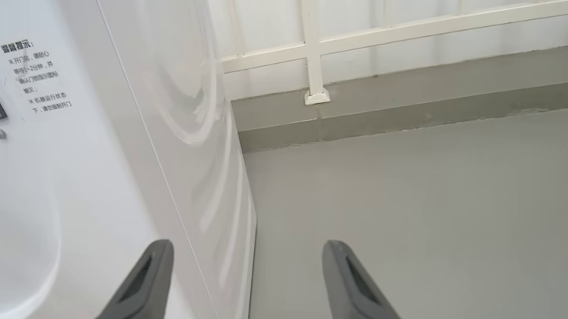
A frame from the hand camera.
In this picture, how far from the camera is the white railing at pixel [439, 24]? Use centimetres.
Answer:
103.6
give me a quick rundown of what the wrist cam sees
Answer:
Two dark gripper fingers point over a plain grey floor, with a glossy white appliance-like body on the left and a pale railing on a low ledge at the back.
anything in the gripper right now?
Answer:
No, it's empty
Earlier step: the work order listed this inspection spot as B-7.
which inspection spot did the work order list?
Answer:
B-7
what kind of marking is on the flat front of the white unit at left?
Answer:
Dark printed Chinese text
